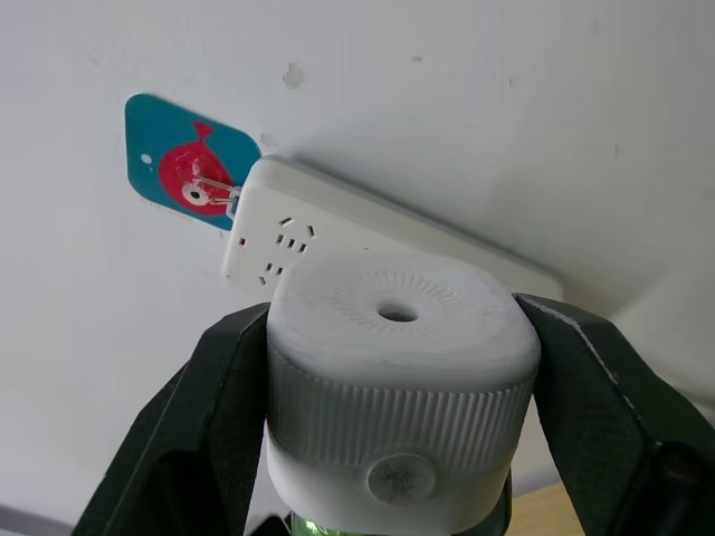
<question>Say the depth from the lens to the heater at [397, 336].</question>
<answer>8.2 cm</answer>
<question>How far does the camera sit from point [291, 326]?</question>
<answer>8.2 cm</answer>
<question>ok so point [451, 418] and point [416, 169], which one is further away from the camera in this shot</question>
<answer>point [416, 169]</answer>
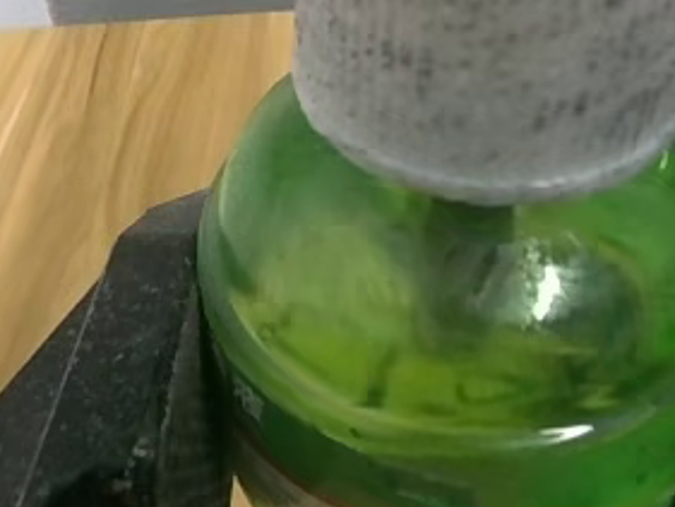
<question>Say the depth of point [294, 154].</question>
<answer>6.5 cm</answer>
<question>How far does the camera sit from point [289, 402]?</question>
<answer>6.7 cm</answer>
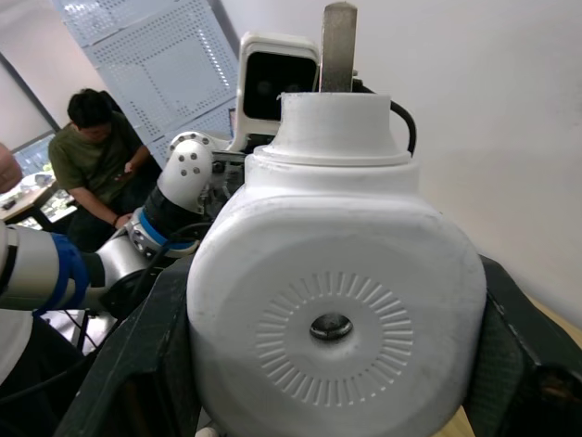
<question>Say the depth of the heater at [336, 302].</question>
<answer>6.9 cm</answer>
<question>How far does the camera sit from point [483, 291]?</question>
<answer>7.0 cm</answer>
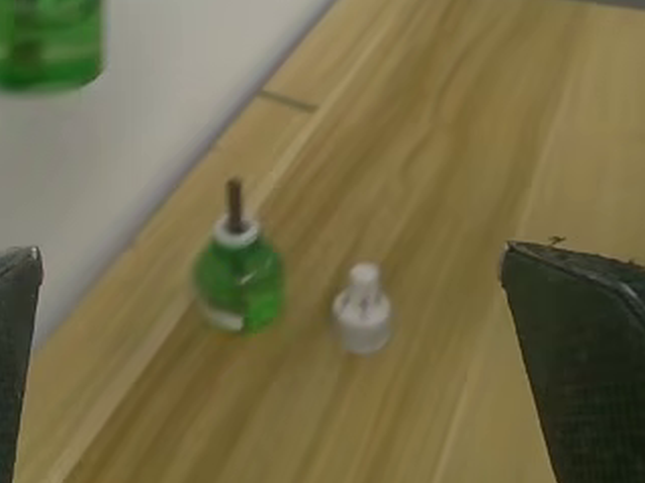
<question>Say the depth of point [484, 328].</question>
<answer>38.6 cm</answer>
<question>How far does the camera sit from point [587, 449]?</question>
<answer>8.9 cm</answer>
